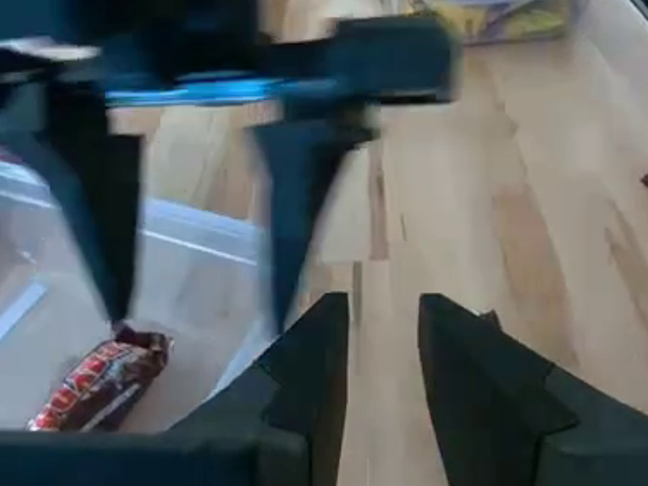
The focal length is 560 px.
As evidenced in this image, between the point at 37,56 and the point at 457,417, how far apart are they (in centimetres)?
18.0

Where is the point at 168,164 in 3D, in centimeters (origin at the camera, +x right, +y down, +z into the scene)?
(-11.3, -5.7, 40.4)

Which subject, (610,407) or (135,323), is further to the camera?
(135,323)

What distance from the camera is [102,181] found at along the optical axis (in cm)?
20.6

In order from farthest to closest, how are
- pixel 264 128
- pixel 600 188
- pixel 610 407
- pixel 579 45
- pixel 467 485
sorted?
pixel 579 45
pixel 600 188
pixel 264 128
pixel 467 485
pixel 610 407

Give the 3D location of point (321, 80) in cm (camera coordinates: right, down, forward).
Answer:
(-0.1, -4.4, 15.0)

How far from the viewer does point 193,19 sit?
6.37 inches

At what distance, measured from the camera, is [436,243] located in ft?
1.037

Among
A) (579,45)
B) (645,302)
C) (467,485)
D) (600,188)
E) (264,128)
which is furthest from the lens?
(579,45)

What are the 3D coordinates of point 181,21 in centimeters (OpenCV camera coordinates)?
(-4.2, -6.5, 16.1)

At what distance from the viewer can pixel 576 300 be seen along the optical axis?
0.907 feet

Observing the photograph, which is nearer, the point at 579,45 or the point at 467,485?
the point at 467,485

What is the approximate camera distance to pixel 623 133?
361 millimetres

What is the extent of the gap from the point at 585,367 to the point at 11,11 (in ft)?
0.825

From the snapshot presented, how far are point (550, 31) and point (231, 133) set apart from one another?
27.4 centimetres

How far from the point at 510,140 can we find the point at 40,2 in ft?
1.034

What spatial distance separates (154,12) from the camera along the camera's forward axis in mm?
158

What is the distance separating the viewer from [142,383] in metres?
0.253

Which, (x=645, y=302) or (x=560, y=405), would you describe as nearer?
(x=560, y=405)

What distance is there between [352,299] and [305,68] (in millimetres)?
163

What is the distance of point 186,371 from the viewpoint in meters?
0.279

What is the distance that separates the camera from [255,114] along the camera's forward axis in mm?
432

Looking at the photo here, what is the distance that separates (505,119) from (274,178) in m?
0.272
